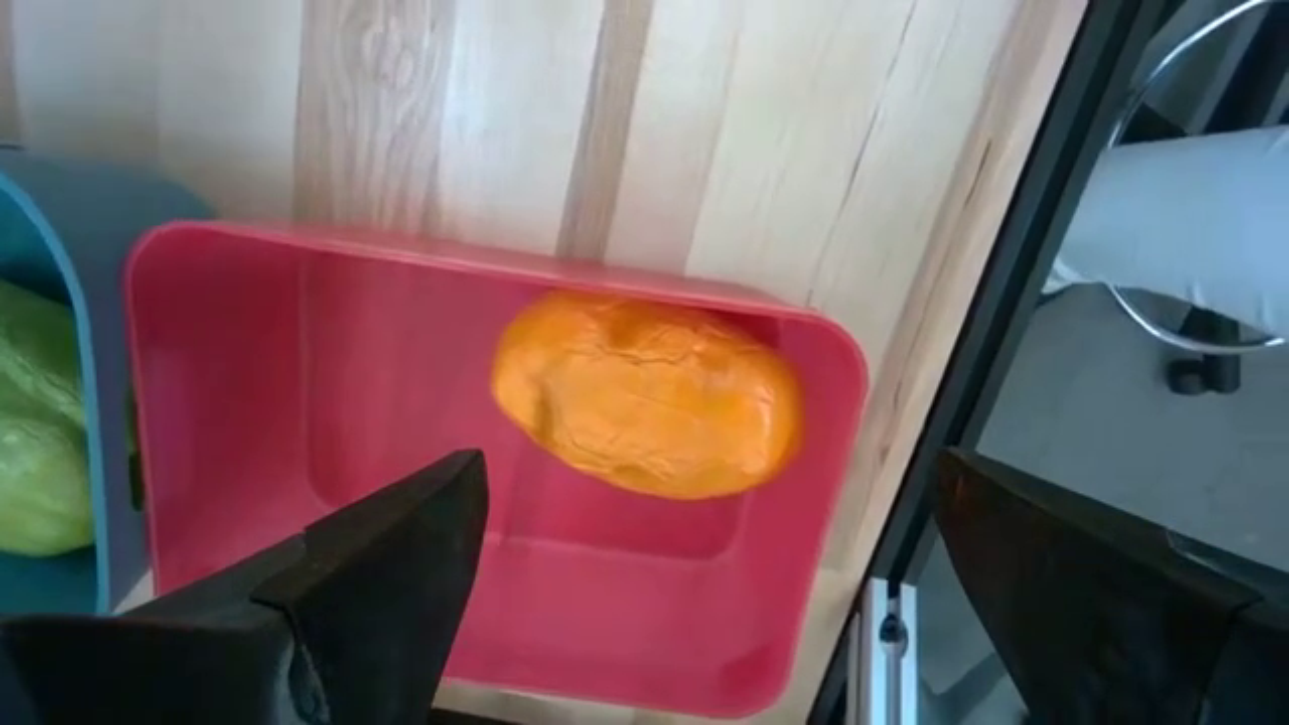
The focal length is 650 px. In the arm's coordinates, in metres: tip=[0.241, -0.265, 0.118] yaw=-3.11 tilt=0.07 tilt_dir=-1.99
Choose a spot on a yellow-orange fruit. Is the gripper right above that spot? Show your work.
Yellow-orange fruit: pixel (641, 389)
Going straight down, the gripper lands at: (682, 370)
Offset right in the image: about -0.011 m
Offset up in the image: about -0.006 m
Image right, in the arm's axes = (cos(yaw), sin(yaw)) = (cos(-3.11), sin(-3.11)) = (-1.000, -0.032)
Image up, in the arm's axes = (-sin(yaw), cos(yaw)) = (0.032, -1.000)
Move = offset right * image right + offset up * image up = -0.011 * (-1.000, -0.032) + (-0.006) * (0.032, -1.000) = (0.011, 0.006) m
New position = tip + move = (0.241, -0.265) + (0.011, 0.006) = (0.252, -0.259) m
Distance to move = sqrt(0.011^2 + 0.006^2) = 0.013 m
Lined up (within 0.02 m)? 0.013 < 0.02, so yes
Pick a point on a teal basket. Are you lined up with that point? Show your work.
Teal basket: pixel (83, 208)
Going straight down, the gripper lands at: (682, 370)
Offset right in the image: about -0.141 m
Offset up in the image: about 0.043 m
Image right, in the arm's axes = (cos(yaw), sin(yaw)) = (cos(-3.11), sin(-3.11)) = (-1.000, -0.032)
Image up, in the arm's axes = (-sin(yaw), cos(yaw)) = (0.032, -1.000)
Move = offset right * image right + offset up * image up = -0.141 * (-1.000, -0.032) + 0.043 * (0.032, -1.000) = (0.142, -0.038) m
New position = tip + move = (0.241, -0.265) + (0.142, -0.038) = (0.383, -0.303) m
Distance to move = sqrt(0.142^2 + (-0.038)^2) = 0.147 m
Lined up (within 0.02 m)? 0.147 >= 0.02, so no
